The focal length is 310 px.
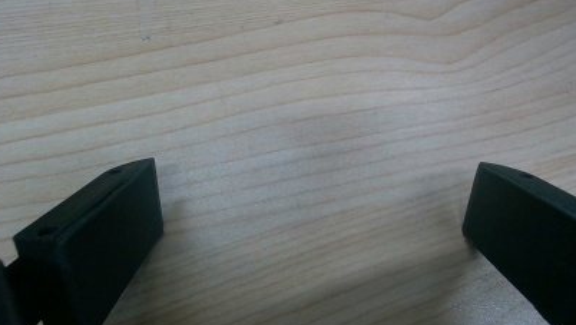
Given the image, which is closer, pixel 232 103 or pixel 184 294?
pixel 184 294

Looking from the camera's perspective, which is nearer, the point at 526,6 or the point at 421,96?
the point at 421,96

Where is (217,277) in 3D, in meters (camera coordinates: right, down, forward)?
(-0.021, 0.033, 0.090)

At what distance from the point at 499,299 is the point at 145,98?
0.133 meters

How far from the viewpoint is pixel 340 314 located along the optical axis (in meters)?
0.087

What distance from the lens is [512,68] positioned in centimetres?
12.4

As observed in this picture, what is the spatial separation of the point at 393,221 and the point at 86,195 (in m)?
0.084

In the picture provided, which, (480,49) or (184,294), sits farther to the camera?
(480,49)

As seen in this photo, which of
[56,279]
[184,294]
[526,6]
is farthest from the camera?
[526,6]

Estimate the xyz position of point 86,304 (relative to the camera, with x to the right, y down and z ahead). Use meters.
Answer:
(-0.038, 0.027, 0.058)

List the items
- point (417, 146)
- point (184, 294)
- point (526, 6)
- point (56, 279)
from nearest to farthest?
1. point (56, 279)
2. point (184, 294)
3. point (417, 146)
4. point (526, 6)

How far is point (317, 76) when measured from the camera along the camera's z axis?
0.121m

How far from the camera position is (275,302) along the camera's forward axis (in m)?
0.088

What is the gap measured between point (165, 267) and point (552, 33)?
0.574ft

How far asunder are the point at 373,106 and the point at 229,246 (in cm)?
7.1

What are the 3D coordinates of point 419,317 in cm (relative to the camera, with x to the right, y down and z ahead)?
(3.7, 4.3, 8.7)

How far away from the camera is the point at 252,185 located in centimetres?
10.2

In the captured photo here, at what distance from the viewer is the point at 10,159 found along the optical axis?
10.4 centimetres

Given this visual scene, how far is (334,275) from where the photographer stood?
9.1cm

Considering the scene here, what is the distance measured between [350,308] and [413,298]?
18mm

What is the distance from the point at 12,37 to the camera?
0.415 ft

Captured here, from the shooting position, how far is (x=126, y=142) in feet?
0.353

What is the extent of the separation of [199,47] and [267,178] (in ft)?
0.209
